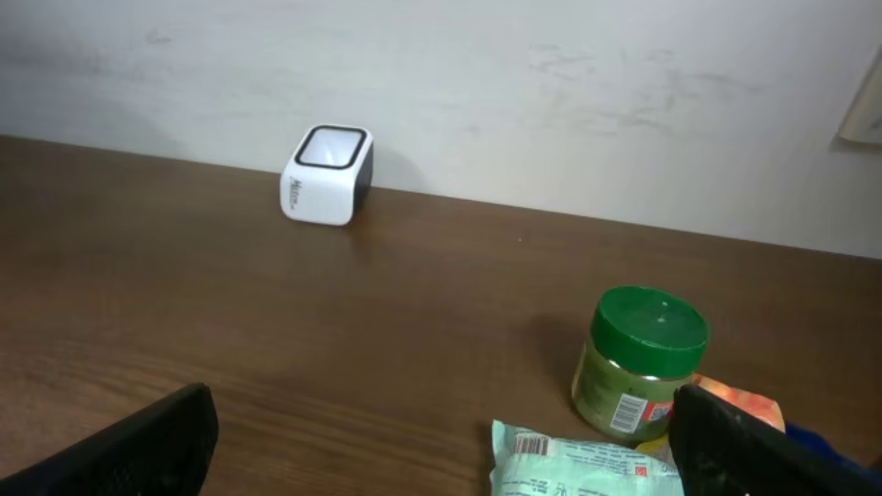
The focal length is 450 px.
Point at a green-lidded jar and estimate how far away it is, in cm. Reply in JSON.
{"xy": [644, 346], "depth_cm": 25.5}
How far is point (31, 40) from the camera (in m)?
0.660
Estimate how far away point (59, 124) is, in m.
0.722
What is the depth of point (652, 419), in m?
0.277
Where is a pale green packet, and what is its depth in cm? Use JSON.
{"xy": [546, 466], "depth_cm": 23.1}
